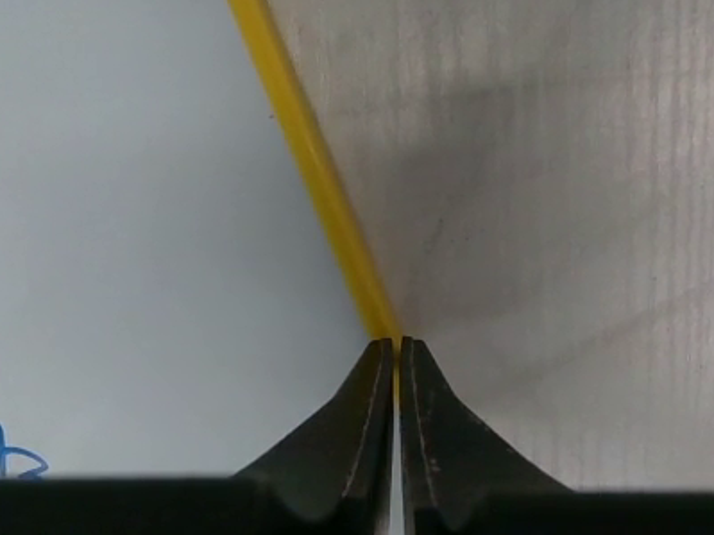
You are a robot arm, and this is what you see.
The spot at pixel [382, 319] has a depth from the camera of 15cm.
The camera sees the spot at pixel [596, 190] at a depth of 13cm.
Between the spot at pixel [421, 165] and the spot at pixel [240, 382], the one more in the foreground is the spot at pixel [421, 165].
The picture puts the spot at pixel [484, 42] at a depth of 13cm.
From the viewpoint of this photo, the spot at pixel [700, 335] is 14cm away.
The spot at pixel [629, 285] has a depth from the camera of 14cm.
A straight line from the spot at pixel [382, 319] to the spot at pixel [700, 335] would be 7cm long.
